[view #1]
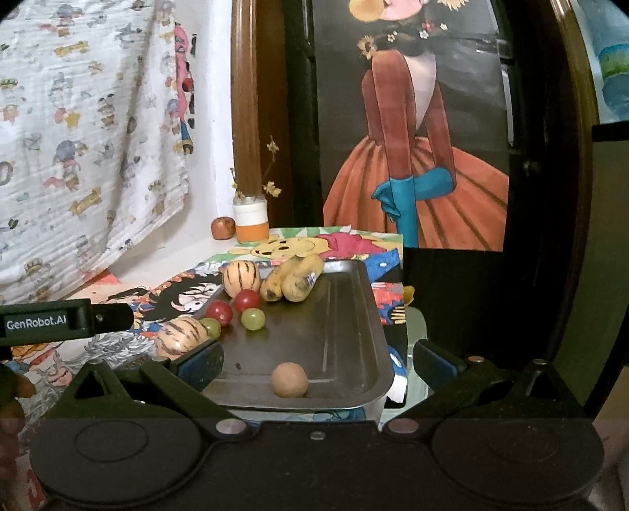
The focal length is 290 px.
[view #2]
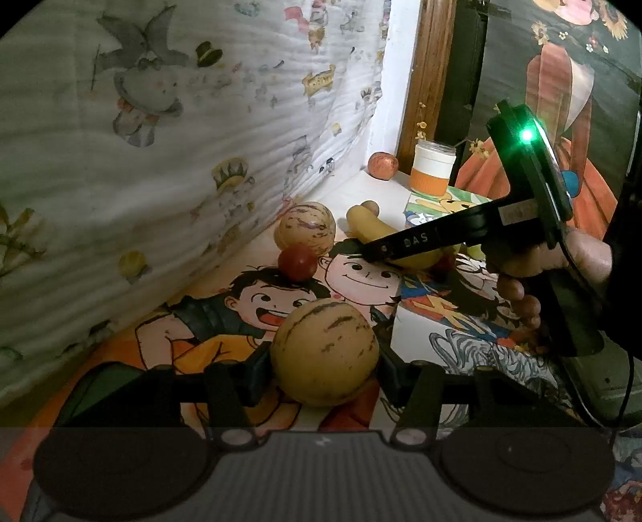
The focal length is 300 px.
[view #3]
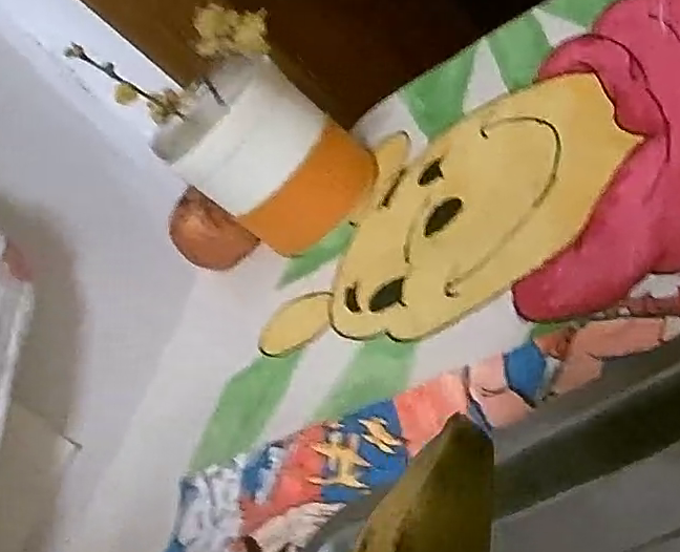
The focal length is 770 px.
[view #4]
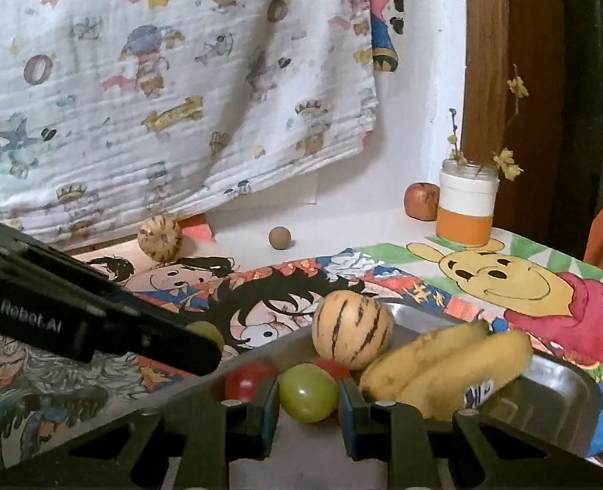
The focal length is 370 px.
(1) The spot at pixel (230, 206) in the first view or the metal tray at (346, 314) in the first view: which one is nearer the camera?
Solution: the metal tray at (346, 314) in the first view
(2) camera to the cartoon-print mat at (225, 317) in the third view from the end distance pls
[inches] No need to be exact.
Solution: 7 inches
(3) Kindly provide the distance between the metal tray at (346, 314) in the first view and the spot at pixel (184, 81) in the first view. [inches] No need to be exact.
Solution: 26 inches
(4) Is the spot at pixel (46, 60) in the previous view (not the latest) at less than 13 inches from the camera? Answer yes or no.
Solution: no
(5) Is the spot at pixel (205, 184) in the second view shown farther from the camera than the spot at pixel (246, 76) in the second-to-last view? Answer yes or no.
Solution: no
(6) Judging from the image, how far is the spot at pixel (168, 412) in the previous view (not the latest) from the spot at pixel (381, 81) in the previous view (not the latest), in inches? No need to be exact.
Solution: 11 inches
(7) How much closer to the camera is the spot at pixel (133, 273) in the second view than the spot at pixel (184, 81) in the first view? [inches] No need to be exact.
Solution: 17 inches
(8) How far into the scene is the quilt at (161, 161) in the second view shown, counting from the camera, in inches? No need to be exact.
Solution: 4 inches
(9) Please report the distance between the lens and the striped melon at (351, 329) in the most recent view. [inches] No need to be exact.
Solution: 9 inches
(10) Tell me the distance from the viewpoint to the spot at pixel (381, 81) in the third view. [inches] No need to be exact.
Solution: 21 inches
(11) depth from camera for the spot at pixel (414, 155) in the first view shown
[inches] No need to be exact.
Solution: 31 inches
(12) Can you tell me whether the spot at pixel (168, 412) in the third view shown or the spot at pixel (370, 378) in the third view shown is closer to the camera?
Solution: the spot at pixel (370, 378) in the third view shown
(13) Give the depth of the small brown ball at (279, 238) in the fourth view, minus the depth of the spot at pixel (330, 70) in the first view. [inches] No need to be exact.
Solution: -12 inches
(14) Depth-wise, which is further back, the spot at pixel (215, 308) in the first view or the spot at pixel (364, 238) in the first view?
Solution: the spot at pixel (364, 238) in the first view
